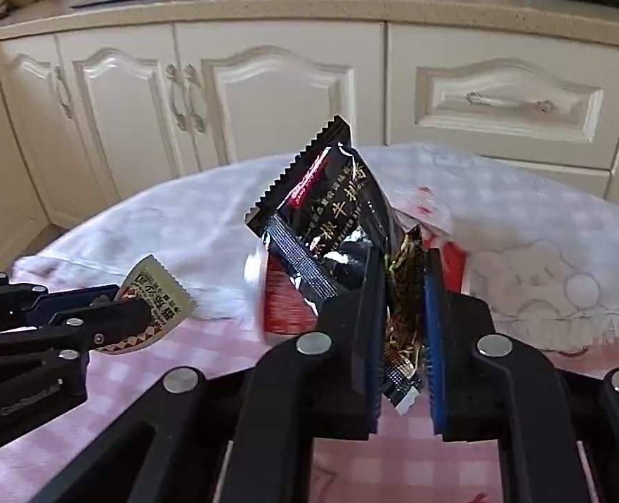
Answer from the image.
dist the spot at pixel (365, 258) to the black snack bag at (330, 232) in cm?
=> approx. 1.6 cm
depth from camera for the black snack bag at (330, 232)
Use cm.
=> approx. 14.7 cm
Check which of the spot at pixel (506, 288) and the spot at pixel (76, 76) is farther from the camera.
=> the spot at pixel (76, 76)
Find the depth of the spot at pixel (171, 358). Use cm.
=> approx. 24.0 cm
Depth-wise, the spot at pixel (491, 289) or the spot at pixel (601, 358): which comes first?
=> the spot at pixel (601, 358)
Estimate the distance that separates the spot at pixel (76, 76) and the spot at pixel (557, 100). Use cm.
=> approx. 104.4 cm
